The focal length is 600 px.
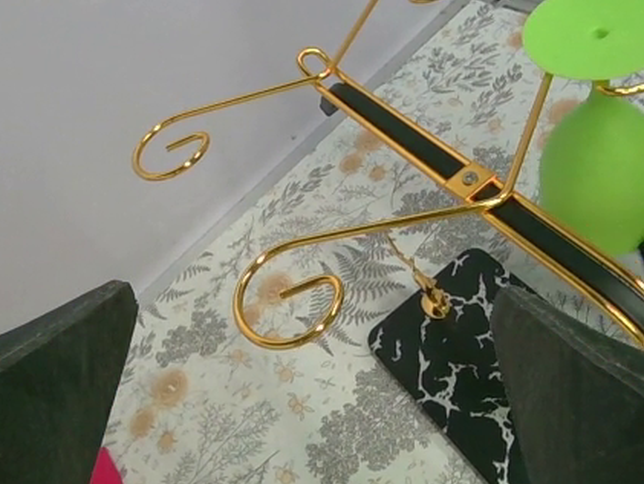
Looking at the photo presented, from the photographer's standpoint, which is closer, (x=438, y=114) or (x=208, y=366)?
(x=208, y=366)

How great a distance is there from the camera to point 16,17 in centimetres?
47.8

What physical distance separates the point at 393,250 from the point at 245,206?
20.6cm

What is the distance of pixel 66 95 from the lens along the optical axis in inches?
21.12

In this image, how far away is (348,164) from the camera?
0.697 metres

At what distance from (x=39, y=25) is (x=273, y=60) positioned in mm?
258

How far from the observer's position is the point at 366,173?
680 millimetres

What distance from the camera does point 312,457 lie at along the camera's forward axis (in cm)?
52.1

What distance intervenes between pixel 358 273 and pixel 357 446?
172mm

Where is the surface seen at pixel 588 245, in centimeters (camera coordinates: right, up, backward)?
(10.9, -0.1, -24.2)

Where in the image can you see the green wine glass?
(608,161)

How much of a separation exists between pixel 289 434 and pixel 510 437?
192 millimetres

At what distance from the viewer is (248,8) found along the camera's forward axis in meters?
0.615

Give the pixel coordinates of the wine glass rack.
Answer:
(439, 153)

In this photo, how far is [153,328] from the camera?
661 millimetres

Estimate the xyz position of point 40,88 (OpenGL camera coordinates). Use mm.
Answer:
(-249, 136, -518)

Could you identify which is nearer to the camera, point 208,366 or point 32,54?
point 32,54

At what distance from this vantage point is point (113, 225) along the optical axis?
640 millimetres

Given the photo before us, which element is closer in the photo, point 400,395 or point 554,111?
point 400,395
